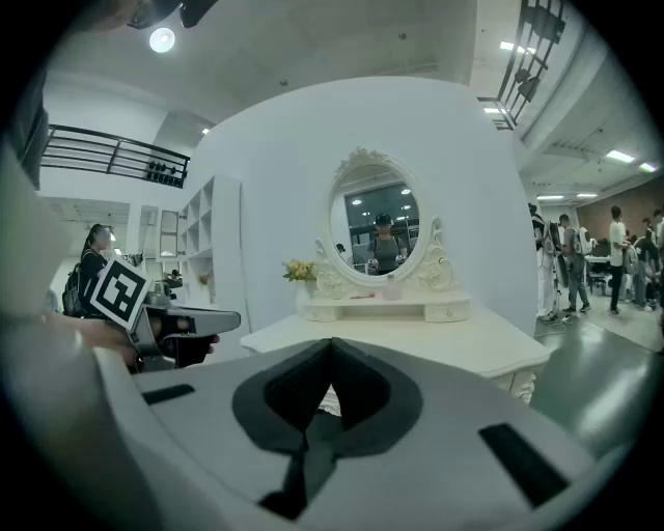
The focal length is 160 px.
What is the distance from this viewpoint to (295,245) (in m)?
0.946

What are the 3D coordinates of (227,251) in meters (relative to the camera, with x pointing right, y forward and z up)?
(-0.823, 1.107, 0.101)

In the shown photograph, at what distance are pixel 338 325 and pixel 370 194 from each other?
64.7 cm

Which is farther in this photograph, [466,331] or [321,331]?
[321,331]

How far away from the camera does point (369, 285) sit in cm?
71.9

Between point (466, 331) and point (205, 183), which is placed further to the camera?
point (205, 183)

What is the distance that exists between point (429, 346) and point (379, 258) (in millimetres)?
455

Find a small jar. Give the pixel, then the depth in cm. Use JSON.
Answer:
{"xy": [392, 292], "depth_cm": 60.4}

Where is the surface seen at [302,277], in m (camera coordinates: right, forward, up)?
(-0.159, 0.837, -0.072)

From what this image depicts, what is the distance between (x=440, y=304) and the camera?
0.490 m

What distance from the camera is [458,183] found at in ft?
1.774

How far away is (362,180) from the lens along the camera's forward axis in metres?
0.751

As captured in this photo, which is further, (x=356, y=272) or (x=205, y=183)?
(x=205, y=183)

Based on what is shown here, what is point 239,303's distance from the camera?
3.765 feet

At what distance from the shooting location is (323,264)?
2.720 ft

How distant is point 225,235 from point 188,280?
836 mm

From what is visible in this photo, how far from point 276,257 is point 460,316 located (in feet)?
3.420

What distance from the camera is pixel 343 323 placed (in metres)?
0.665
